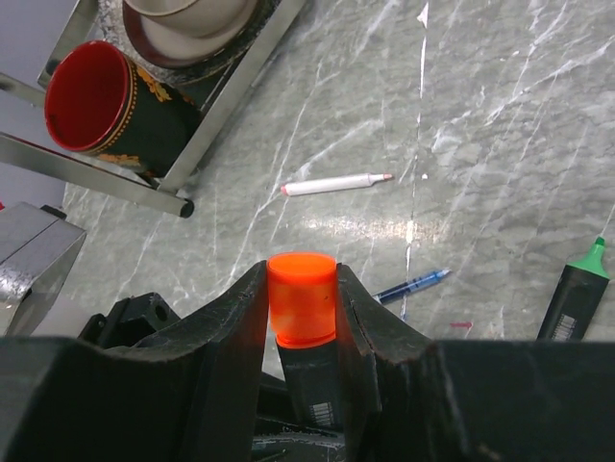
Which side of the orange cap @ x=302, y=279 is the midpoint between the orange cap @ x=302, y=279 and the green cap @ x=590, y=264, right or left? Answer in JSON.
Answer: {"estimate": "right"}
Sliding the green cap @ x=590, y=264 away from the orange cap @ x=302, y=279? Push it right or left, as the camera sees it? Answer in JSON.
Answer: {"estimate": "right"}
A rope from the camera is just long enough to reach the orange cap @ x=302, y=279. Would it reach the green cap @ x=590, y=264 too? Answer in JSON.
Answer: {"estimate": "no"}
